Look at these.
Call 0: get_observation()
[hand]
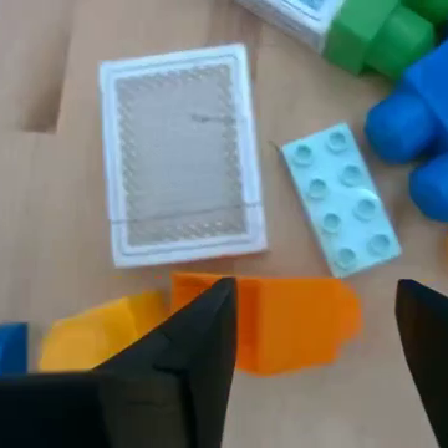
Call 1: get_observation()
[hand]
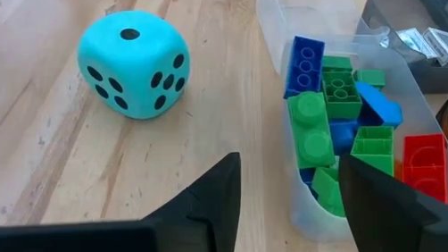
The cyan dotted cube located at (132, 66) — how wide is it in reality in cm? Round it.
10
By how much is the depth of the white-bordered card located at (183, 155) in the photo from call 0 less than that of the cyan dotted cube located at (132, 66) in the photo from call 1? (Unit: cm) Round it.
8
